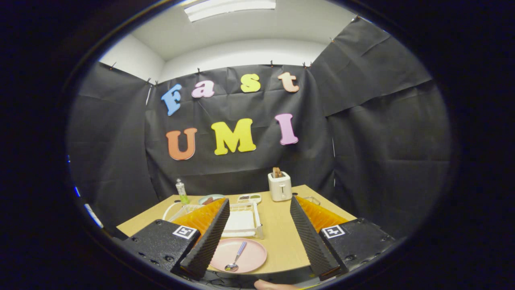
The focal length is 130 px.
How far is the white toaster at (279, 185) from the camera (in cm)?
78.0
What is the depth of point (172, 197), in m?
0.825
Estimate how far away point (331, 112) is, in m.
1.018
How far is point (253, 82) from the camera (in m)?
1.103
